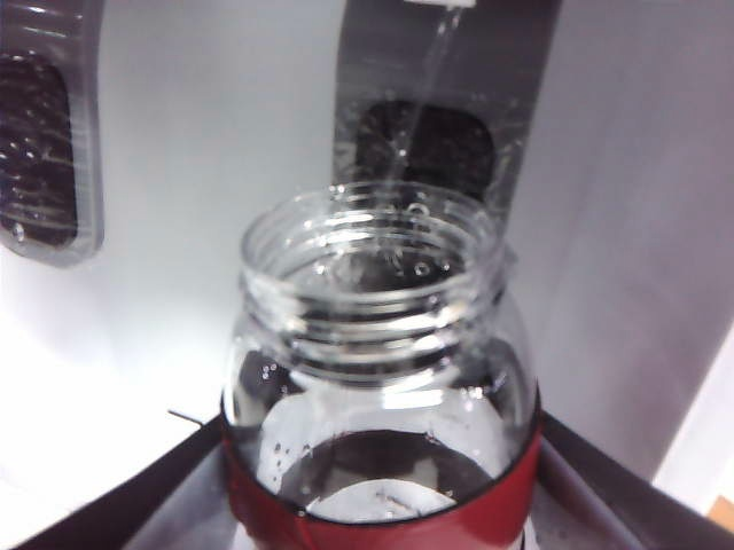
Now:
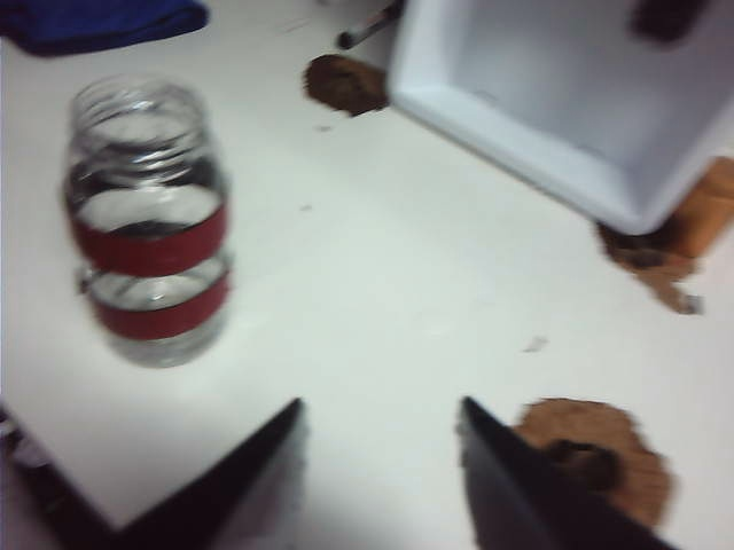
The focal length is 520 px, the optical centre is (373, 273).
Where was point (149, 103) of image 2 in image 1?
moved
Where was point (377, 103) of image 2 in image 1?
out of view
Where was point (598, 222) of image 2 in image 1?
out of view
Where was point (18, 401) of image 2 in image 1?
out of view
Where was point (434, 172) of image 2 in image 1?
out of view
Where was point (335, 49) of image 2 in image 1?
out of view
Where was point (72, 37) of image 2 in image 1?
out of view
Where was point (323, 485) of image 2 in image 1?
out of view
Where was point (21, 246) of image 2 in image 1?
out of view
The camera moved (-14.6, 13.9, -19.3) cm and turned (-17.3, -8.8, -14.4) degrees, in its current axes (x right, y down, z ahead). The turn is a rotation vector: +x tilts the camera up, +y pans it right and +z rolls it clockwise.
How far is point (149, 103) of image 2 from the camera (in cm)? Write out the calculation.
In image 1: it moved, so can't triangulate
Depth ≈ 19.5 cm
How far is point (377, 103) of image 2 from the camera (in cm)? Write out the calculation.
In image 1: out of view, so can't triangulate
Depth ≈ 46.2 cm
